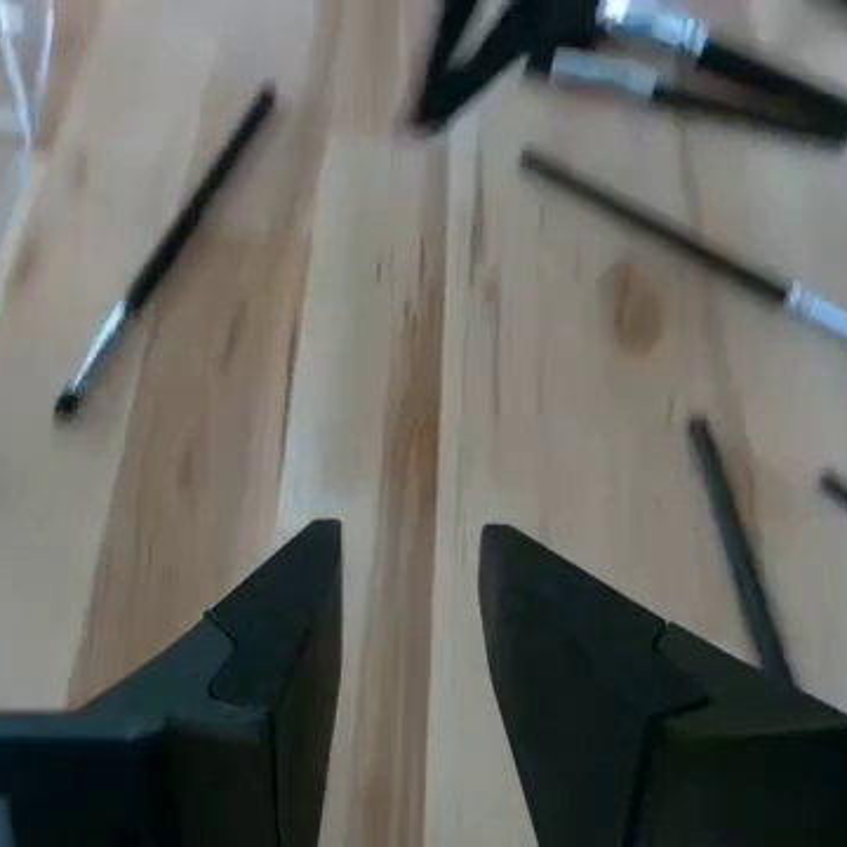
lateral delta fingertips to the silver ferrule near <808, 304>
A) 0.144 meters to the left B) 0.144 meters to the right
B
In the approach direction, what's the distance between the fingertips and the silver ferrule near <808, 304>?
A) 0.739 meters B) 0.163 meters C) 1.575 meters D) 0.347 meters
B
